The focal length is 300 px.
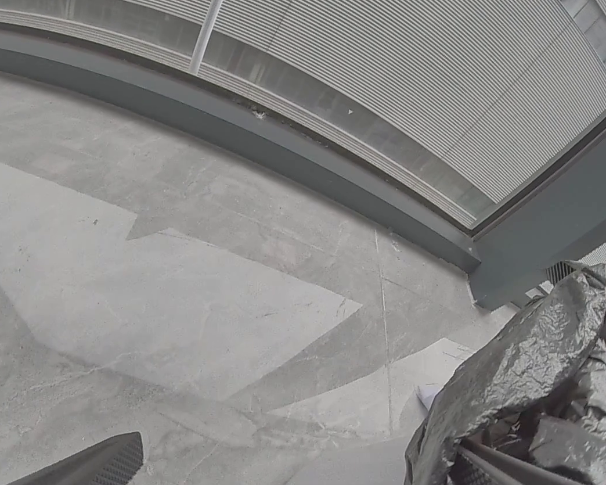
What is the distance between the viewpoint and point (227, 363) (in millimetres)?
255

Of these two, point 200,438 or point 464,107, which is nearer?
point 200,438

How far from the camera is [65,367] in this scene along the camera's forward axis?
0.18 m

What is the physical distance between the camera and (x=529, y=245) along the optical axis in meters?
0.50

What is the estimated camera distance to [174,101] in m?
0.40

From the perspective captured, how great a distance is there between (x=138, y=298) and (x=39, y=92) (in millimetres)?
384

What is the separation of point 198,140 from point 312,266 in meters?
0.25

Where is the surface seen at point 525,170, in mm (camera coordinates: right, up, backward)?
(437, 153, -525)

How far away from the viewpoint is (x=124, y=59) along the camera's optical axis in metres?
0.41

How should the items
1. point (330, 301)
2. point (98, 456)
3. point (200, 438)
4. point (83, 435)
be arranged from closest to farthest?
1. point (98, 456)
2. point (83, 435)
3. point (200, 438)
4. point (330, 301)

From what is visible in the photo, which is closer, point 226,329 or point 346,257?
point 226,329

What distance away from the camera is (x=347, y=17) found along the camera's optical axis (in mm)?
391

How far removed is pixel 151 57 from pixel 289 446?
0.57 metres

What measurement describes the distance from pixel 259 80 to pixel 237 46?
6.3 centimetres

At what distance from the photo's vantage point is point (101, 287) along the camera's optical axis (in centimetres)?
23.7

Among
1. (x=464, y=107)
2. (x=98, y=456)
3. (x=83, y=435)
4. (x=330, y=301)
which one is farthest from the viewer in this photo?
(x=464, y=107)

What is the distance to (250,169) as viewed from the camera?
1.469 ft

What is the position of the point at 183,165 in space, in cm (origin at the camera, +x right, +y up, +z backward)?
(-15.7, 10.5, -38.3)

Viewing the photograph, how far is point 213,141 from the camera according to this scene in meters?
0.44

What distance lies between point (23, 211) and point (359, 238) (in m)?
0.44

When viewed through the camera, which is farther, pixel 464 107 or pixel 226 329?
pixel 464 107

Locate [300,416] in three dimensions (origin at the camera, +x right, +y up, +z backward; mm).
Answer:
(0, -164, -257)

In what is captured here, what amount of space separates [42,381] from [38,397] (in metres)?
0.01
